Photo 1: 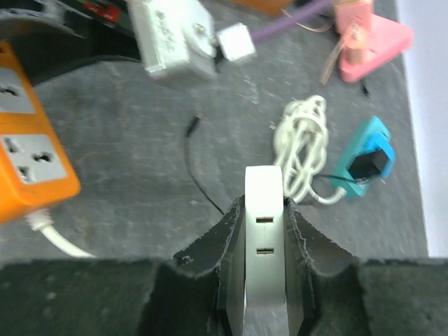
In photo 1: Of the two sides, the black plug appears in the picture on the right.
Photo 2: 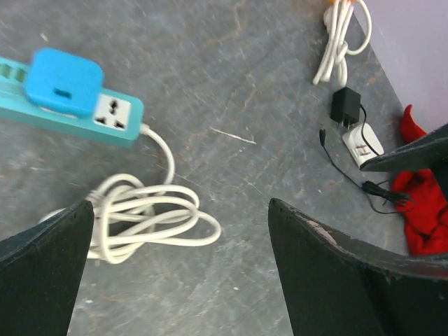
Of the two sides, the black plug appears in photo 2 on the right.
